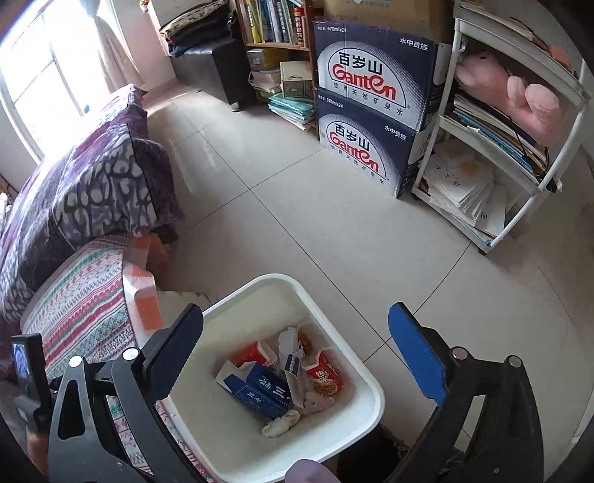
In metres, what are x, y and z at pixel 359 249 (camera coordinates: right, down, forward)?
(0.157, 0.016, 0.569)

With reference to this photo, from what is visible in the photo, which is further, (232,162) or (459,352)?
(232,162)

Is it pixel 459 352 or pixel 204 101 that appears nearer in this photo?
pixel 459 352

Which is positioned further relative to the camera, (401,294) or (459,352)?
(401,294)

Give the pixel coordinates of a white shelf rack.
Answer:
(520, 149)

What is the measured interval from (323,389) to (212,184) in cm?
71.0

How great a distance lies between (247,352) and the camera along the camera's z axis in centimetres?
39.7

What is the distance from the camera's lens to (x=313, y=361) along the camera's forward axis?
0.398 metres

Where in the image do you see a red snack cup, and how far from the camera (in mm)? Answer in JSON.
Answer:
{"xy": [323, 375], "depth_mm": 369}

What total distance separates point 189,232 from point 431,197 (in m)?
0.719

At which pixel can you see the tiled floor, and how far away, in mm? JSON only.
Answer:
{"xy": [297, 208], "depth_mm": 654}

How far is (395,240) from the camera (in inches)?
22.38

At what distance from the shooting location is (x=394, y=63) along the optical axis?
35.1 centimetres

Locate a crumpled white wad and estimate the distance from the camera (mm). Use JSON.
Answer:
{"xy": [280, 424], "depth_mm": 317}

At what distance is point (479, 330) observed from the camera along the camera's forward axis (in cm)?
41.4

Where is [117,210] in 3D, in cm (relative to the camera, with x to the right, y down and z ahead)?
(-40.1, -7.1, 39.1)

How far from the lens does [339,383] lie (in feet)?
1.255

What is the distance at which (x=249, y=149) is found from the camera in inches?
32.59

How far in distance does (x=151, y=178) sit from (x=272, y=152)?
0.478m

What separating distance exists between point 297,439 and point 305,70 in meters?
1.008

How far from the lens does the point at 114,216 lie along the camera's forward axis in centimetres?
39.5
